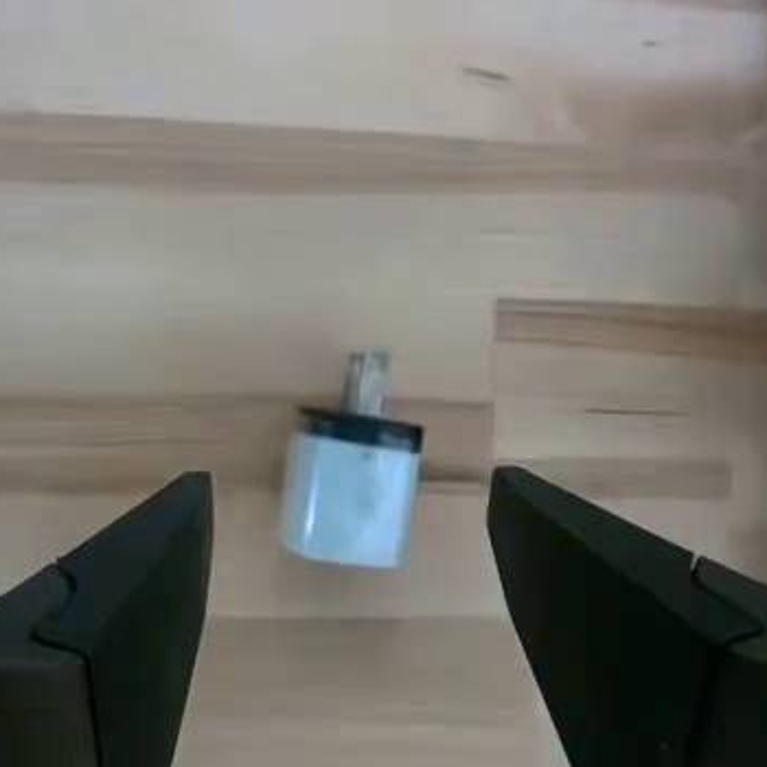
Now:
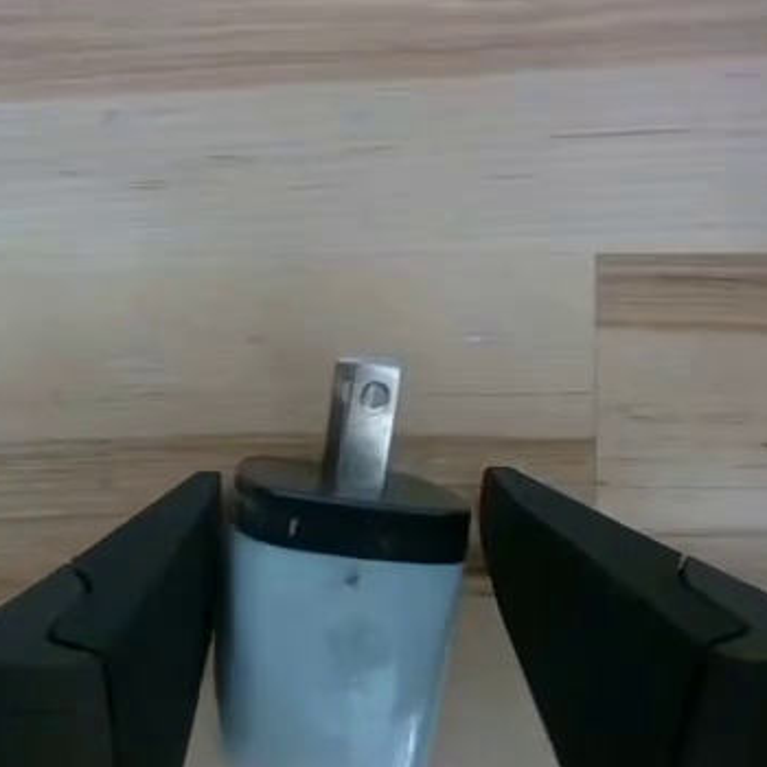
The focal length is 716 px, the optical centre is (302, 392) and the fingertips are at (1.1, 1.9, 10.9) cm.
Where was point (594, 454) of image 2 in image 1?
[493, 413]
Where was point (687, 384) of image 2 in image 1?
[545, 375]
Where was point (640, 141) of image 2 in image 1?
[521, 235]
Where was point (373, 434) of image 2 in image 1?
[374, 386]
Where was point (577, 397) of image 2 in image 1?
[483, 380]
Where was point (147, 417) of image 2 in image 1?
[230, 380]
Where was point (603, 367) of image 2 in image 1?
[498, 363]
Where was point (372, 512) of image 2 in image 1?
[377, 421]
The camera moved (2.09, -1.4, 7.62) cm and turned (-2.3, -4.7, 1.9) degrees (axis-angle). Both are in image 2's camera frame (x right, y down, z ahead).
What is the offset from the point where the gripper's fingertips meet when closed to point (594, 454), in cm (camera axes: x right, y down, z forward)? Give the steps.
In image 1: (493, 413)
Lens distortion: small
With the camera's turn undone = (493, 413) rotated by (2.3, 4.7, -1.9) degrees = (558, 377)
Parallax in y = 377 − 454 = -77 px
Pixels from centre = 377 − 392 = -15 px
Depth = (focal length × move down − pixels from centre × move ahead) ÷ parallax = (716 × (-1.4) − (-15) × 7.62) ÷ (-77) = (-1002.4 − (-114.3)) ÷ (-77) = -888.1 ÷ (-77) = 11.5 cm
Right of the camera = (x − centre x) × depth ÷ focal length = (594 − 302) × 11.5 ÷ 716 = 4.7 cm
Down from the camera = (y − centre y) × depth ÷ focal length = (454 − 392) × 11.5 ÷ 716 = 1.0 cm
From the fingertips = (right, down, depth) − fingertips = (4.7, 1.0, 11.5) − (1.1, 1.9, 10.9) = (3.6, -0.9, 0.6) cm
Would the fingertips close on that exact spot? maybe
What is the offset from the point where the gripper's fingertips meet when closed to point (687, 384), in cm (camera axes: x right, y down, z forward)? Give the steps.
In image 1: (545, 375)
Lens distortion: small
With the camera's turn undone = (545, 375) rotated by (2.3, 4.7, -1.9) degrees = (612, 336)
Parallax in x = 612 − 687 = -75 px
Pixels from centre = 612 − 302 = 310 px
Depth = (focal length × move right − pixels from centre × move ahead) ÷ parallax = (716 × 2.09 − 310 × 7.62) ÷ (-75) = (1496.44 − 2362.2) ÷ (-75) = -865.76 ÷ (-75) = 11.5 cm
Right of the camera = (x − centre x) × depth ÷ focal length = (687 − 302) × 11.5 ÷ 716 = 6.2 cm
Down from the camera = (y − centre y) × depth ÷ focal length = (384 − 392) × 11.5 ÷ 716 = -0.1 cm
From the fingertips = (right, down, depth) − fingertips = (6.2, -0.1, 11.5) − (1.1, 1.9, 10.9) = (5.1, -2.0, 0.6) cm
Would the fingertips close on that exact spot? no
